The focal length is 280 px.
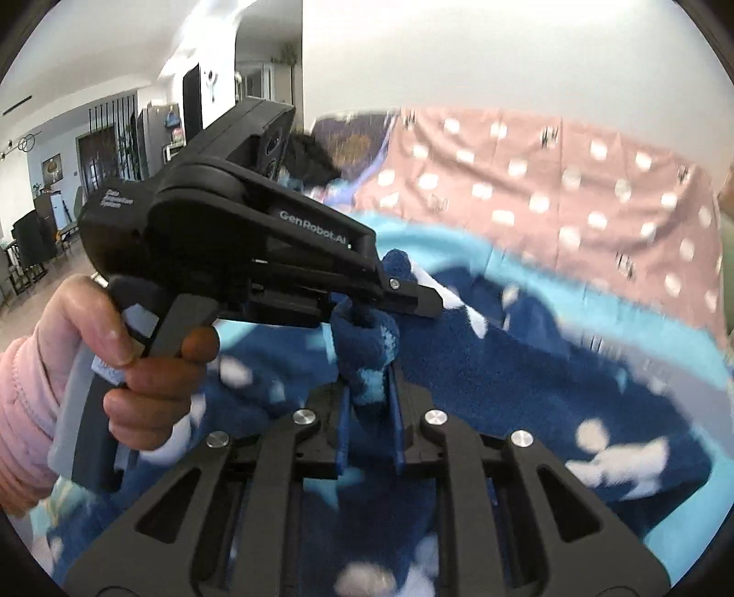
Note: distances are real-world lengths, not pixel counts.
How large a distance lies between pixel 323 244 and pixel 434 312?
0.090m

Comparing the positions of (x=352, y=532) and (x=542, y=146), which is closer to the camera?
(x=352, y=532)

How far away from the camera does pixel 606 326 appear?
0.418 m

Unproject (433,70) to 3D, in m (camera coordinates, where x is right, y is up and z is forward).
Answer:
(0.310, 1.031, 0.986)

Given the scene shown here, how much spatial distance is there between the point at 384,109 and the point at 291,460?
1.421 m

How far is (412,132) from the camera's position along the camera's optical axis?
105.2 cm

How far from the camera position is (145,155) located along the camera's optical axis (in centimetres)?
280.5

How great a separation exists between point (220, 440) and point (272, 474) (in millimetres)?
22

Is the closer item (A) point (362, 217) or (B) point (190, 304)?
(B) point (190, 304)

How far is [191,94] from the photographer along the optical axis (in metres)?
2.495

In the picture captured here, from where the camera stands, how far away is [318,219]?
84 mm

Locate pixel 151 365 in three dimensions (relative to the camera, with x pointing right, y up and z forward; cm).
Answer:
(-7.9, -2.7, 7.8)

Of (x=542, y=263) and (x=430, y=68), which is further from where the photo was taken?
(x=430, y=68)

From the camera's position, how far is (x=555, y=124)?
740 mm

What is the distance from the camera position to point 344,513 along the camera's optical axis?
13.6 cm

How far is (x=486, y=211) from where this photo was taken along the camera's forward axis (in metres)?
0.737

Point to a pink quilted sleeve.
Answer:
(23,413)

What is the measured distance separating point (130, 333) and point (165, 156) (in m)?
4.595
